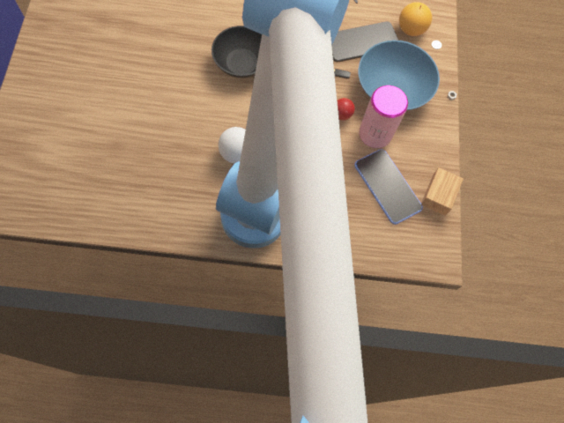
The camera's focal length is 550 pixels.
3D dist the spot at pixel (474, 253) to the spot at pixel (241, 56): 126 cm
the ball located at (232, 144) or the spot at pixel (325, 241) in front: the spot at pixel (325, 241)
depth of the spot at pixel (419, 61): 110 cm
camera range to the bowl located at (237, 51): 112 cm
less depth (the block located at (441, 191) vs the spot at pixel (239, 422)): the block located at (441, 191)
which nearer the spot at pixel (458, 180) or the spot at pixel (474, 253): the spot at pixel (458, 180)
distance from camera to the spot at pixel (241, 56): 111 cm
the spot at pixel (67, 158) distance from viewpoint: 102 cm
